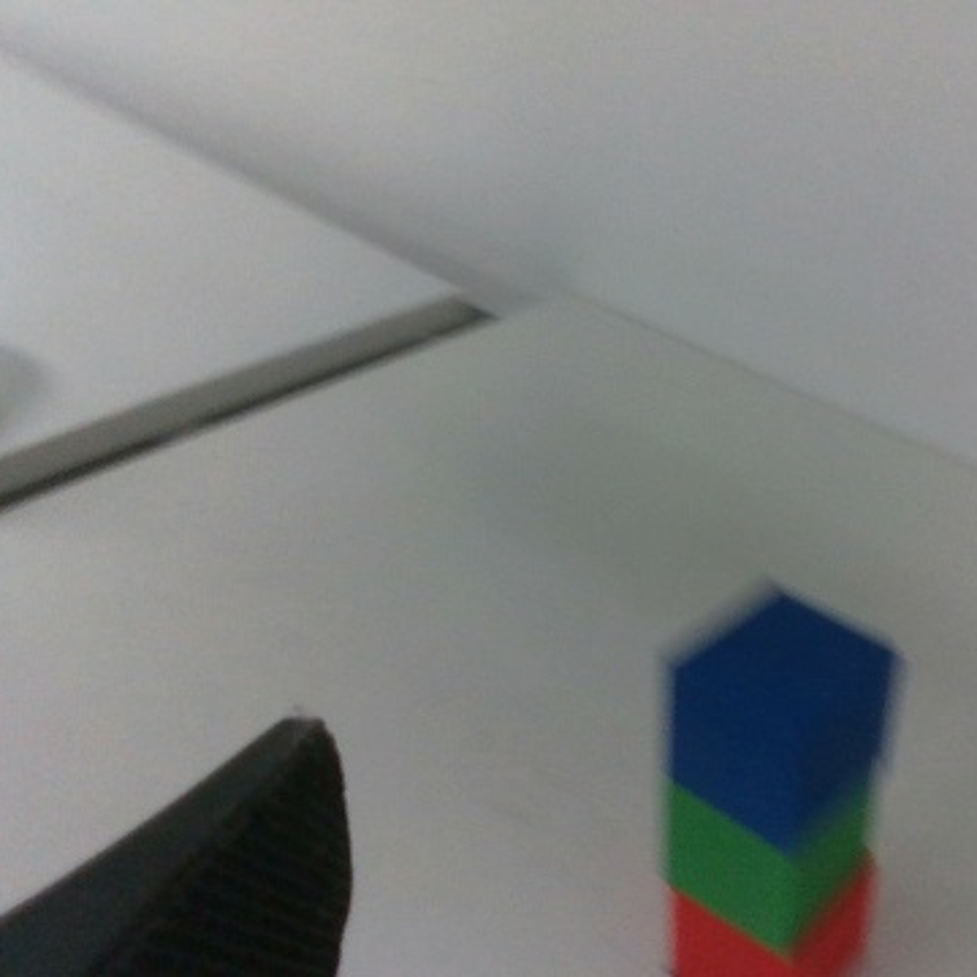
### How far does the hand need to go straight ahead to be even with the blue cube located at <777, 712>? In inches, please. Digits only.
7.4

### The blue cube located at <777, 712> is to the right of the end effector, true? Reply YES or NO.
YES

